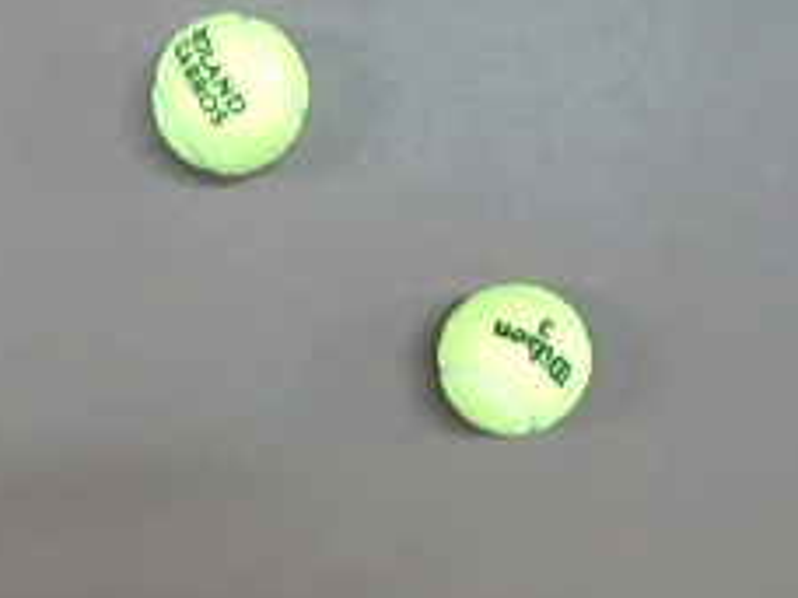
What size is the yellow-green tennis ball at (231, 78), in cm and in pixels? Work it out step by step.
Actual span ≈ 6.7 cm
Edge pixels: (231, 15), (231, 176)
Span in the image = 176 − 15 = 161 px
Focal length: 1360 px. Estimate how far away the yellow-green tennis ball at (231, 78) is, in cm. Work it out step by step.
Distance from the camera = focal length × actual span / span in the image = 1360 × 6.7 / 161 = 56.6 cm
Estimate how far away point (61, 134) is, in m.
0.627
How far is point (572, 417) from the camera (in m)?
0.649
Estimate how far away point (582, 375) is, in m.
0.594
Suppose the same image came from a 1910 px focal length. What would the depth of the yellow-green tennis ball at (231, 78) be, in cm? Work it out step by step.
Distance from the camera = focal length × actual span / span in the image = 1910 × 6.7 / 161 = 79.5 cm
